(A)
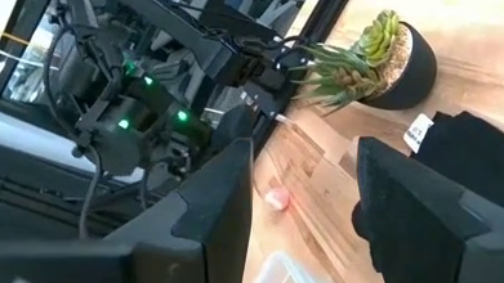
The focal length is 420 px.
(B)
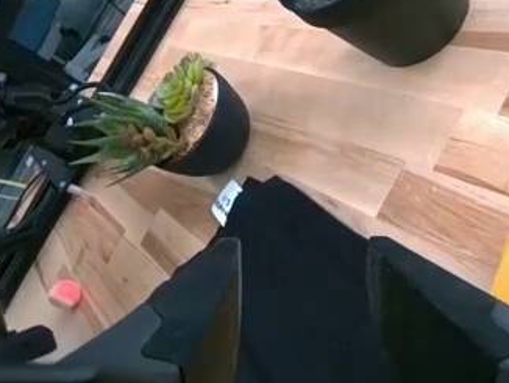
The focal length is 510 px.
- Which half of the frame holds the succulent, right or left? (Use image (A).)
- right
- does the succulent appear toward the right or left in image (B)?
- left
